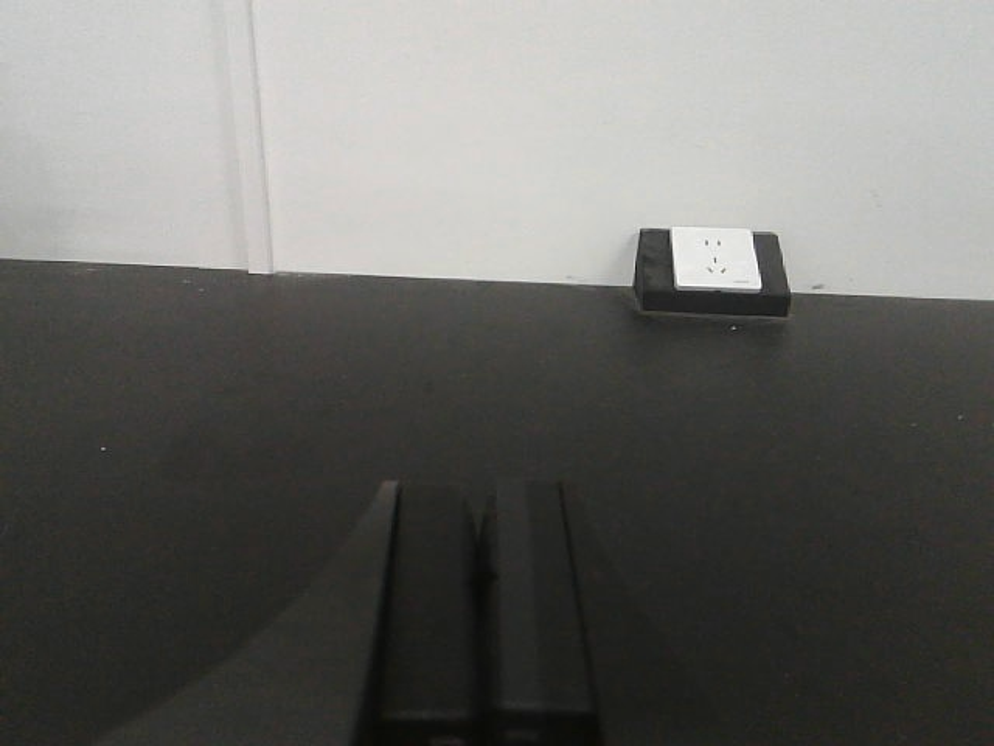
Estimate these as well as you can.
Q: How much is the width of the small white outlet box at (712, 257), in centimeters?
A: about 8.5 cm
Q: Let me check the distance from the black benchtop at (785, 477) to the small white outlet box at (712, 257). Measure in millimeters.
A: about 354 mm
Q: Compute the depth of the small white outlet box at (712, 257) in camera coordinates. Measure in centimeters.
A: about 79.3 cm
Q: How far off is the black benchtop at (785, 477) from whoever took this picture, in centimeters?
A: about 48.6 cm
